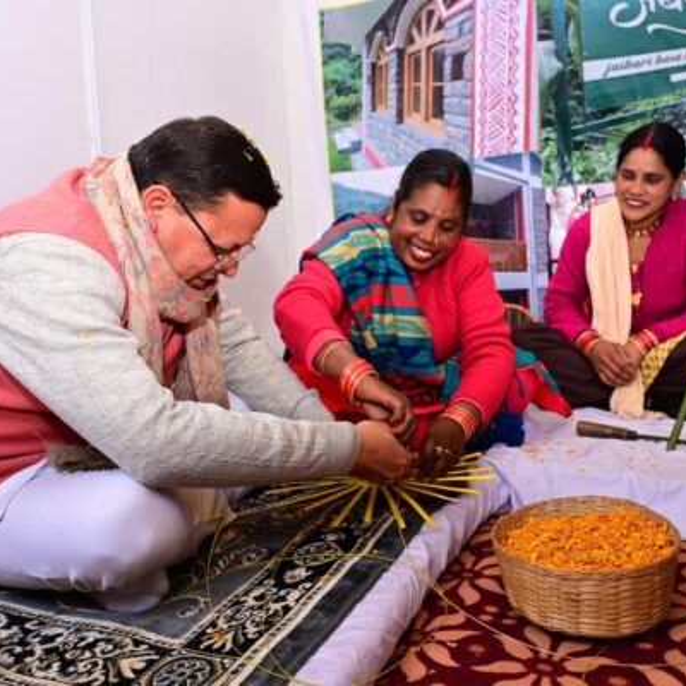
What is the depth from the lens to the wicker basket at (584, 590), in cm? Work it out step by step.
Opposite edges: (493, 548), (679, 548)
Real size across the view ≈ 37.9 cm
Apparent size = 679 - 493 = 186 px
Focal length ≈ 790 px
Depth = focal length * real size / apparent size = 790 * 37.9 / 186 = 161.0 cm
